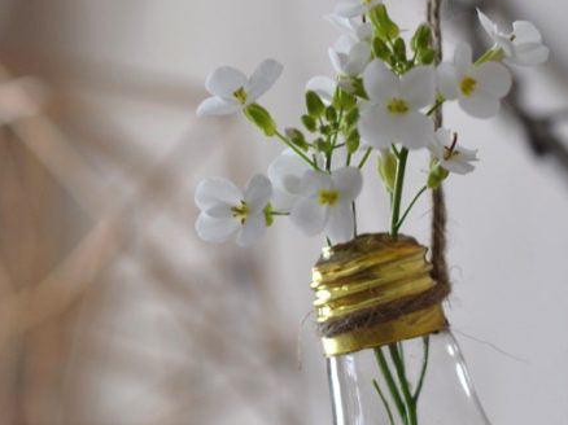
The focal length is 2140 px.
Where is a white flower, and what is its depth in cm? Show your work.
Position in the image: (397, 106)
Opposite edges: (384, 149), (406, 70)
Size in pixels = √((406 - 384)² + (149 - 70)²) = 82 px
True size ≈ 1.6 cm
Distance = focal length · true size / size in pixels = 2140 · 1.6 / 82 = 41.8 cm
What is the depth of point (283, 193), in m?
0.438
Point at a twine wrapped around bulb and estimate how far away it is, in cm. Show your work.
Position in the image: (375, 293)
Opposite edges: (314, 306), (445, 284)
Size in pixels = √((445 - 314)² + (306 - 284)²) = 133 px
True size ≈ 2.7 cm
Distance = focal length · true size / size in pixels = 2140 · 2.7 / 133 = 43.4 cm
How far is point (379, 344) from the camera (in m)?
0.433
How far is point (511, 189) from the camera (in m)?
0.647
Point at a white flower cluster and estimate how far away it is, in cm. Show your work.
Position in the image: (358, 117)
Opposite edges: (196, 222), (529, 21)
Size in pixels = √((529 - 196)² + (222 - 21)²) = 389 px
True size ≈ 8.0 cm
Distance = focal length · true size / size in pixels = 2140 · 8.0 / 389 = 44.0 cm
